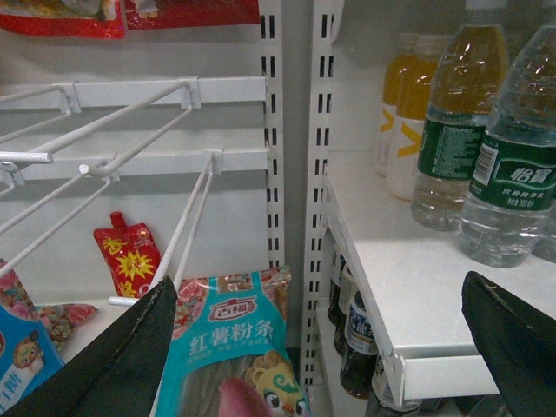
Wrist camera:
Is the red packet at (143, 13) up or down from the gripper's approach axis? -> Up
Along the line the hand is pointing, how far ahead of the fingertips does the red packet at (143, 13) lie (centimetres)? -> 37.0 cm
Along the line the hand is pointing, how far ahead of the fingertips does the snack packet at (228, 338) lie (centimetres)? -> 26.0 cm
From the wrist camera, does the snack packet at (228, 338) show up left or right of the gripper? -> Left
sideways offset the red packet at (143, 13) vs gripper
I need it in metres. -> Left 0.164 m
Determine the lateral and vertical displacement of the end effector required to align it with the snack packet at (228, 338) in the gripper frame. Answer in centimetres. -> Left 8.8 cm, down 32.7 cm
